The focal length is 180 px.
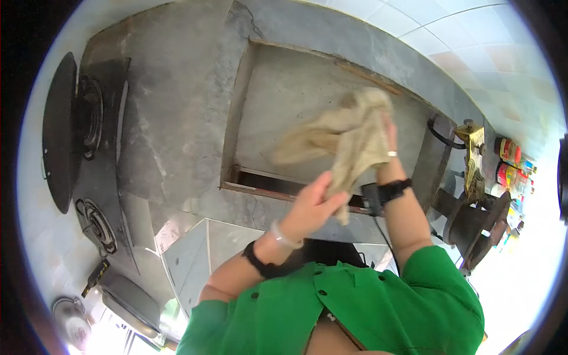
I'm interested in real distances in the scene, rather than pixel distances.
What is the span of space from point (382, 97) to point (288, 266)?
41.6 cm

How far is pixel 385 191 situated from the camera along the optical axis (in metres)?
0.336

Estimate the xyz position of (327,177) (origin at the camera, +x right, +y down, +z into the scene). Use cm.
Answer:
(5.0, -0.3, 28.5)

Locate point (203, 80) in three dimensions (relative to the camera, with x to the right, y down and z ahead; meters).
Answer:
(-0.209, -0.226, 0.334)

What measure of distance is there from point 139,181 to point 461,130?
954 mm

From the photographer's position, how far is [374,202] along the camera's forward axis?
1.122 ft

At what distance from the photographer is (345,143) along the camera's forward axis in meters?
0.333

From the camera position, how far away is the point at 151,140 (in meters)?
0.363

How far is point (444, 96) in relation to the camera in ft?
1.231

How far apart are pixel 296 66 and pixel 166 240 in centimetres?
69.5

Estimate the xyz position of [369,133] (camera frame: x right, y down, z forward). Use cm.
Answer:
(13.4, -8.3, 30.5)

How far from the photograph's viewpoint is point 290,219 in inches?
10.46

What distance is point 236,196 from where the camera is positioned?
1.430 ft

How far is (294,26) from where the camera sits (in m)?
0.304

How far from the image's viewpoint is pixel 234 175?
1.780 feet
